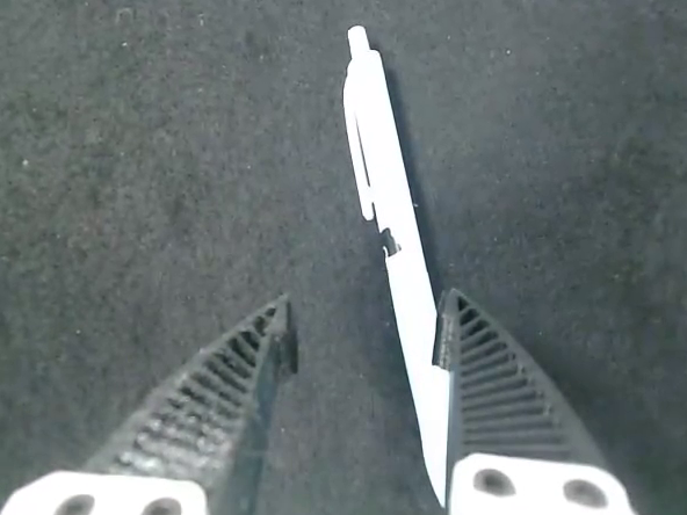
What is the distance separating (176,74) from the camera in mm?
172

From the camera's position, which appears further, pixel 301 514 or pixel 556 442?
pixel 301 514

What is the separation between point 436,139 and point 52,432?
145mm

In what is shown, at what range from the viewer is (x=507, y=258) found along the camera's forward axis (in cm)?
15.3

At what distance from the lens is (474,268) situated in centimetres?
15.4

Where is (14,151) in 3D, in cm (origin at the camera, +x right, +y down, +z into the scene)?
(-10.8, -3.5, 17.5)

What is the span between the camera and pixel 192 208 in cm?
16.5

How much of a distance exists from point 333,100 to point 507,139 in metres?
0.055

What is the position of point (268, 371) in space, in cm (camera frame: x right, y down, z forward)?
(-1.6, 2.4, 11.0)

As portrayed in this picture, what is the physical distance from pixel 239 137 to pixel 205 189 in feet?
0.065

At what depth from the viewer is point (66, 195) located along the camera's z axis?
0.559 ft

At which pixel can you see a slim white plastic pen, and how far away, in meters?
(397,266), 0.154 meters

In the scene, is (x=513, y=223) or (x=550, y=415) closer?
(x=550, y=415)

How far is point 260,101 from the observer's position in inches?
6.61

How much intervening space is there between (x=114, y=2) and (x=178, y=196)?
0.072 m

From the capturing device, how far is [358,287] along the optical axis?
15.7 centimetres

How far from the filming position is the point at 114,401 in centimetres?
15.9

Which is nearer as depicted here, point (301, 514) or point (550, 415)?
point (550, 415)
